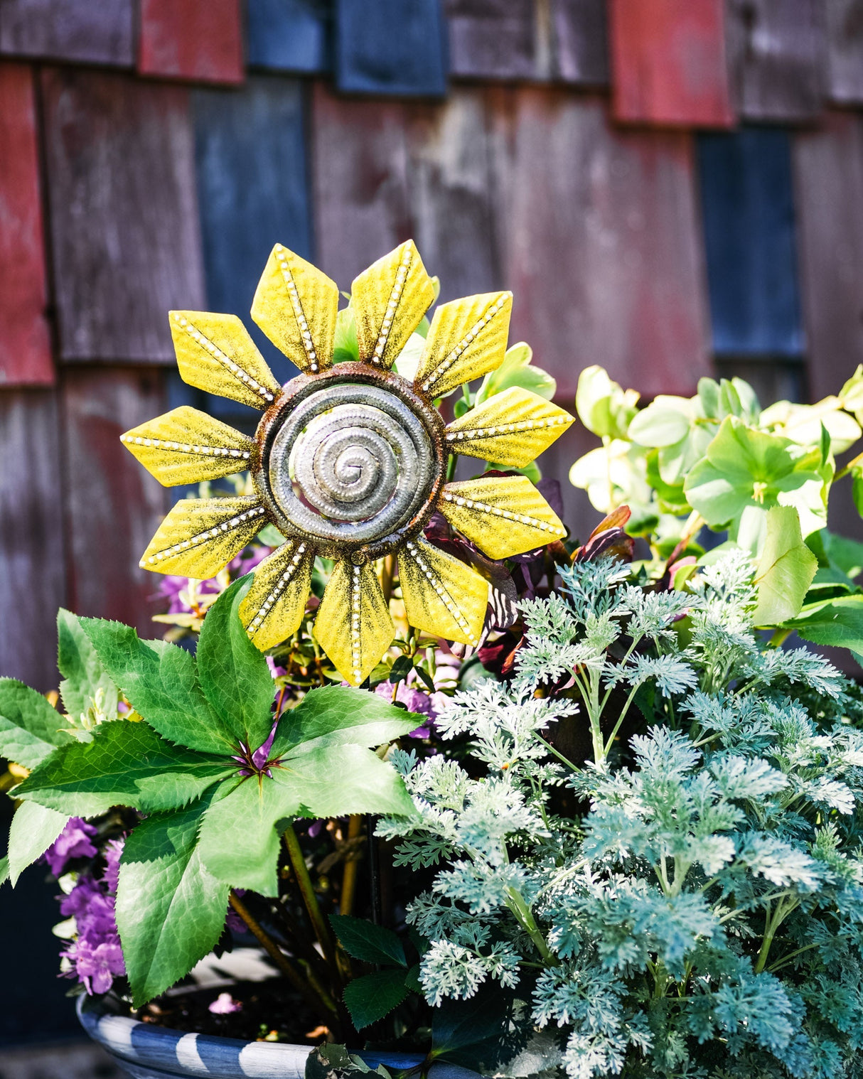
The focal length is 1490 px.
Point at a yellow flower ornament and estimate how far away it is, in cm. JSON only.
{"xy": [348, 458], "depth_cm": 57.3}
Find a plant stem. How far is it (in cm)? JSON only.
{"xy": [308, 895], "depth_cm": 59.9}
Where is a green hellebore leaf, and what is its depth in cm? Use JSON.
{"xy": [123, 774], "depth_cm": 54.0}
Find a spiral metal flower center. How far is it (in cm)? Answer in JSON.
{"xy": [350, 458], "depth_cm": 57.3}
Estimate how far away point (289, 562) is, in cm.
59.0
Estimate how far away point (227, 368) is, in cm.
57.9
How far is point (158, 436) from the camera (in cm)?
57.9
